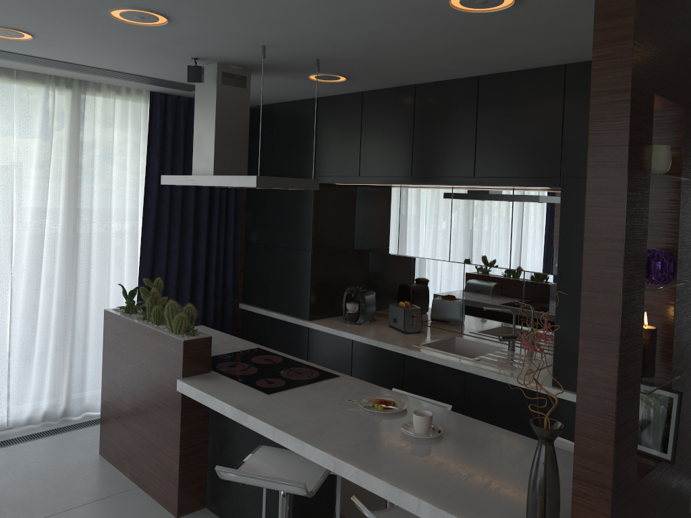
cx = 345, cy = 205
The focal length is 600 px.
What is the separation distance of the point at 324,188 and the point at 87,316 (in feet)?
6.84

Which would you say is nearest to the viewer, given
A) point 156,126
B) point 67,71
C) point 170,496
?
point 170,496

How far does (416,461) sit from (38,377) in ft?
10.7

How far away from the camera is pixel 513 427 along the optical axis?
11.4ft

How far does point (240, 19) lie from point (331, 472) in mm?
2062

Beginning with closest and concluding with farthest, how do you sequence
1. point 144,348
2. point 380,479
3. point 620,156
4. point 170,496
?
point 620,156 → point 380,479 → point 170,496 → point 144,348

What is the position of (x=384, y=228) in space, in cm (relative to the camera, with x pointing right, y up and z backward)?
(32, -19, -485)

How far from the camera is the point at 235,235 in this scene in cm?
546

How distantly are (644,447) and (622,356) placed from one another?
0.54 metres

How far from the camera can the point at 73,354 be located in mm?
4532

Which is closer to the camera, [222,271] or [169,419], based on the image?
[169,419]

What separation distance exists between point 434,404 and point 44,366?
2960 millimetres

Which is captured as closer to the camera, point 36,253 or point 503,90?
point 503,90

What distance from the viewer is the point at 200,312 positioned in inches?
203

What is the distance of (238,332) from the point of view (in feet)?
18.0

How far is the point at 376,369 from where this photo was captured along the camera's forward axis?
4.24m

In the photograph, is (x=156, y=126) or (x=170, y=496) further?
(x=156, y=126)

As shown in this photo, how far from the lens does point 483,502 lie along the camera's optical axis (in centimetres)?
201

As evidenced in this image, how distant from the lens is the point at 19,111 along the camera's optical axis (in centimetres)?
420

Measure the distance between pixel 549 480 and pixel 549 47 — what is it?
243cm

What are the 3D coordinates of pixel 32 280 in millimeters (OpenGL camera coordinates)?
(-2244, -539, -4276)

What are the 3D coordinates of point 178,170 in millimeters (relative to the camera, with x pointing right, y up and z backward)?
(-1399, 298, -4994)

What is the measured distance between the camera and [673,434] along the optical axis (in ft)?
6.12
